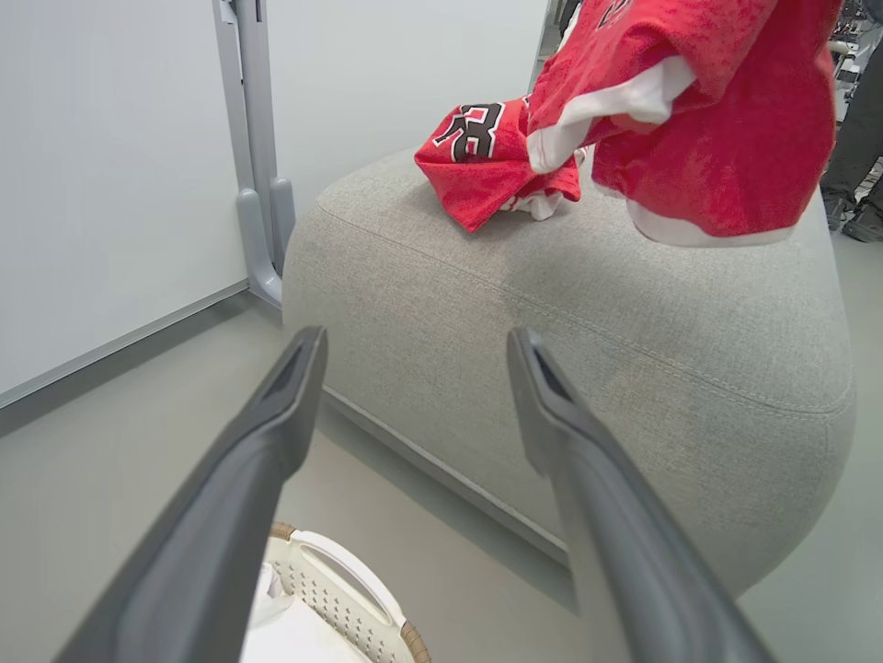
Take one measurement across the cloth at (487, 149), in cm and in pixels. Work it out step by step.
Physical size ≈ 11.7 cm
Endpoints: (460, 106), (526, 211)
Size in the image = √((526 − 460)² + (211 − 106)²) = 124 px
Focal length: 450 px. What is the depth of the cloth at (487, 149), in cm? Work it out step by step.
Distance = focal length × physical size / size in the image = 450 × 11.7 / 124 = 42.5 cm
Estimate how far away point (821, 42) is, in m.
0.219
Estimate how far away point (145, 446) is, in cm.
62.2
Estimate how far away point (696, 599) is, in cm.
5.9
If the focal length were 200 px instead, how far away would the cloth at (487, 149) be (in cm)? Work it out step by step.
Distance = focal length × physical size / size in the image = 200 × 11.7 / 124 = 18.9 cm
